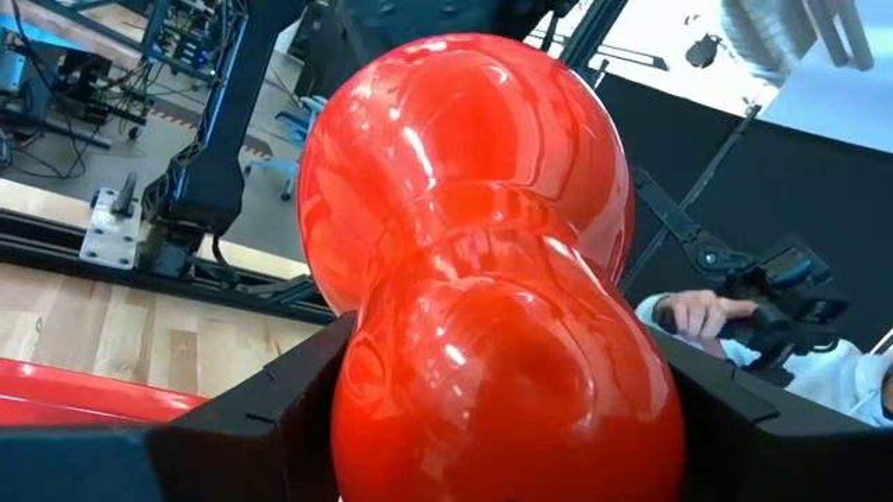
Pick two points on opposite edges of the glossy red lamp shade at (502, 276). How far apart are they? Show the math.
Real span ≈ 7.6 cm
Edge pixels: (329, 301), (623, 259)
Apparent span = √((623 − 329)² + (301 − 259)²) = 297 px
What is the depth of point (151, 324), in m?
0.482
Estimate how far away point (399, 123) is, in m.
0.106
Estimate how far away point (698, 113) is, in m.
1.996
